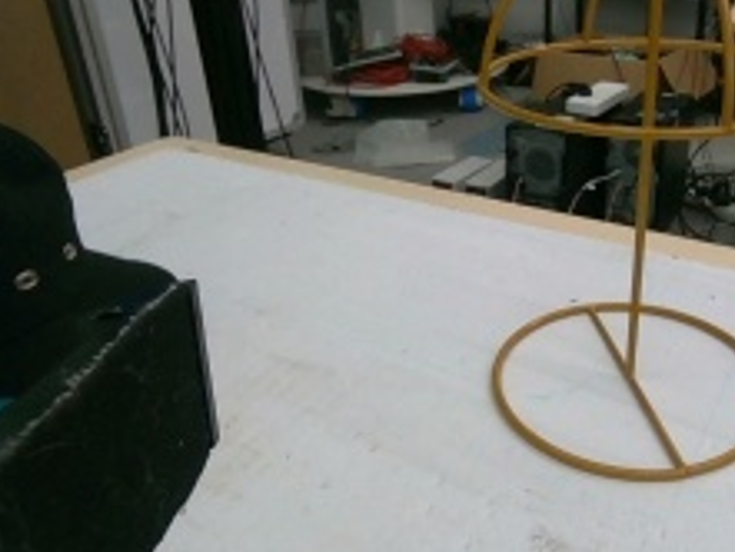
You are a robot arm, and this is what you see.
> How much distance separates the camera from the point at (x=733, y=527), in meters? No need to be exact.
0.3 metres.
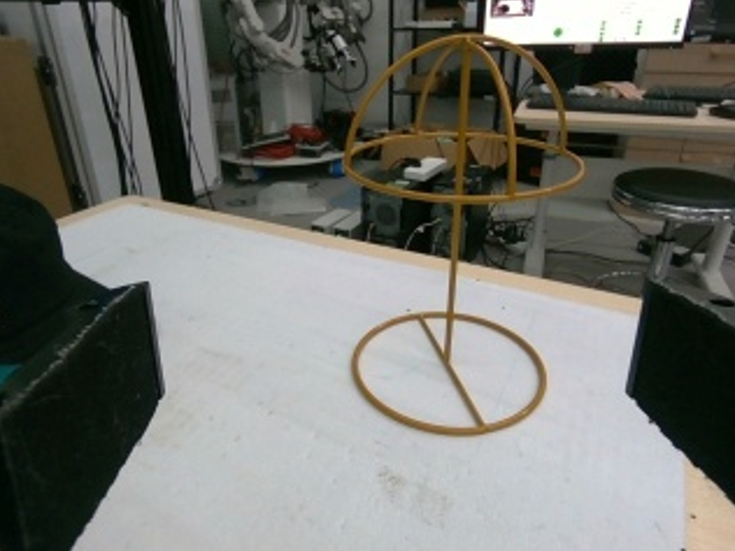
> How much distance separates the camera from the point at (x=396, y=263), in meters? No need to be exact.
0.6 metres.
